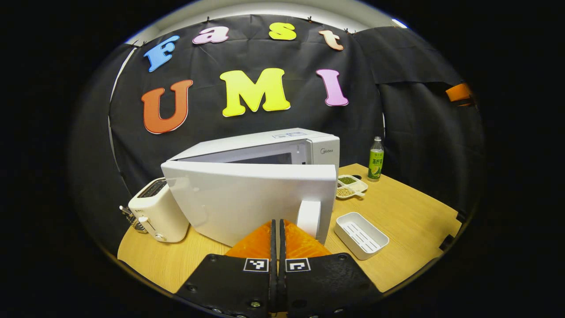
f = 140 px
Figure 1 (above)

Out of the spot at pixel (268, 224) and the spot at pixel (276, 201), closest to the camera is the spot at pixel (268, 224).
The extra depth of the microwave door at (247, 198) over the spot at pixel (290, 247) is 7.6 centimetres.
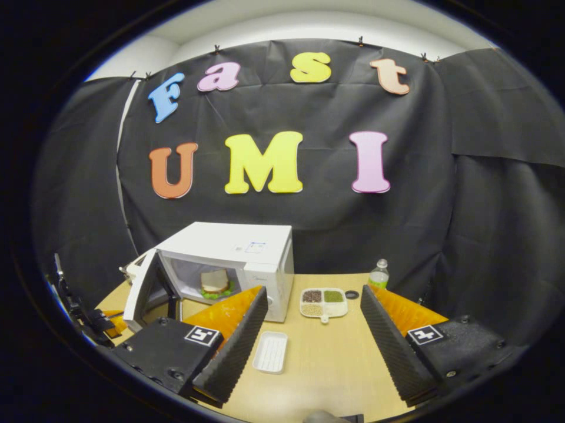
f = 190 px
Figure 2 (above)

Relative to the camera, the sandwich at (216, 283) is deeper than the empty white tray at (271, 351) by 23.4 centimetres.
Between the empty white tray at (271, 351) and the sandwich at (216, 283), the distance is 33.6 centimetres.
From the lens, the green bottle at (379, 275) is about 46.9 centimetres away.
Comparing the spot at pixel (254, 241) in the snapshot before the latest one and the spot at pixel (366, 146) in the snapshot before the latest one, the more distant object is the spot at pixel (366, 146) in the snapshot before the latest one.
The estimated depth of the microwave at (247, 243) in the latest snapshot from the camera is 56.0 centimetres.
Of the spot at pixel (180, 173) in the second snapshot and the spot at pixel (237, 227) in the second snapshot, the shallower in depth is the spot at pixel (237, 227) in the second snapshot.
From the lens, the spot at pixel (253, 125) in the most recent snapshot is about 78.6 centimetres away.
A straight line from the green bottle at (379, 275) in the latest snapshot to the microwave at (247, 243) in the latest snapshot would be 41.5 centimetres long.
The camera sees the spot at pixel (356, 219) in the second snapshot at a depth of 78.5 centimetres.
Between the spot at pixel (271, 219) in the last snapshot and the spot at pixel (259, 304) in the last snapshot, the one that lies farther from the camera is the spot at pixel (271, 219) in the last snapshot.
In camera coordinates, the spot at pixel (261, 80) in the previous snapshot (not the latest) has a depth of 61.5 centimetres.
